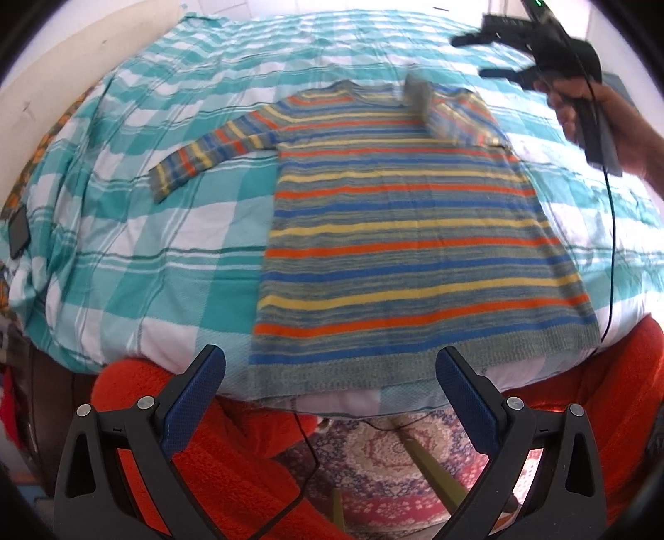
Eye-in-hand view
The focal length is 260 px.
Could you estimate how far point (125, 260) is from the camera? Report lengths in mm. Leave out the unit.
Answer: 291
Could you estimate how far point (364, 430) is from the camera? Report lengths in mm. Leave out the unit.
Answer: 575
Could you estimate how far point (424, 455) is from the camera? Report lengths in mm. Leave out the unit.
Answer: 433
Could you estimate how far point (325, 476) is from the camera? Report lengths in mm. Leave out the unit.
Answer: 530
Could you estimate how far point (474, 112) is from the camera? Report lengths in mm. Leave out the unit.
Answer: 353
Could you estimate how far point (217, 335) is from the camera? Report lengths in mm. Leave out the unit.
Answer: 221
